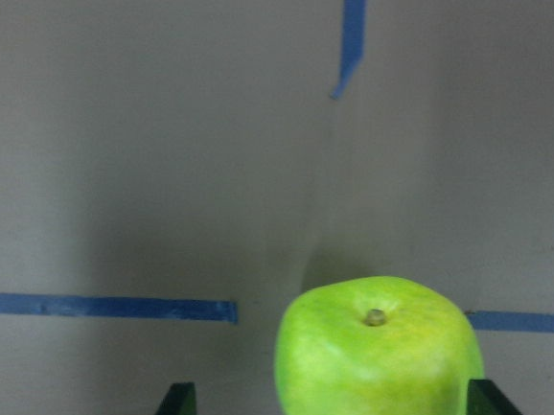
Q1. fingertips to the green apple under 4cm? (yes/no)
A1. Yes.

